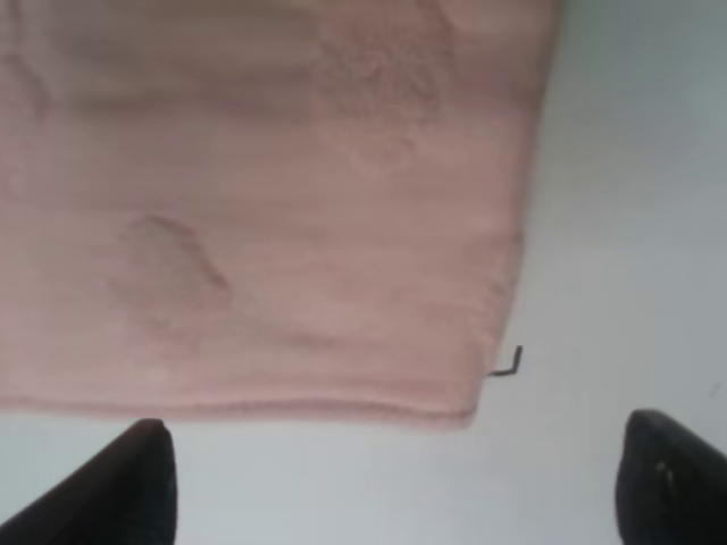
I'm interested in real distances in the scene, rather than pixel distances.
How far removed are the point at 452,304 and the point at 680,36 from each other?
0.245 ft

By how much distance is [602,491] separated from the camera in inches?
7.27

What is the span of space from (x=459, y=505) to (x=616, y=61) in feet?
0.382

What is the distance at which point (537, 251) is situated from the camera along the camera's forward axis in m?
0.162

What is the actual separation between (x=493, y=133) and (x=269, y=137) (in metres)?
0.049

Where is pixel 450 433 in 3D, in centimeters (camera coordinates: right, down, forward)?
(2.3, 4.2, 17.7)

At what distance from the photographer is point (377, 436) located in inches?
6.96

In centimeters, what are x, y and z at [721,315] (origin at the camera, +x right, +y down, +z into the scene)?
(8.7, 1.1, 16.8)

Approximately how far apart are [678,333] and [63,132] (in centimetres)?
14.9

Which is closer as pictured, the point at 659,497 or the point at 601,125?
the point at 659,497

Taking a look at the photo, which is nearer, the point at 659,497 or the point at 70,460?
the point at 659,497

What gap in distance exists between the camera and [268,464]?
17.8 centimetres

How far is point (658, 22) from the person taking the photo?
144 millimetres

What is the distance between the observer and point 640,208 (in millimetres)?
159

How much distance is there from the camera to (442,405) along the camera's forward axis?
17.2cm

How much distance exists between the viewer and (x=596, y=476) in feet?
0.602

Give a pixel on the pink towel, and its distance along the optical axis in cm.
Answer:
(261,204), 15.4 cm
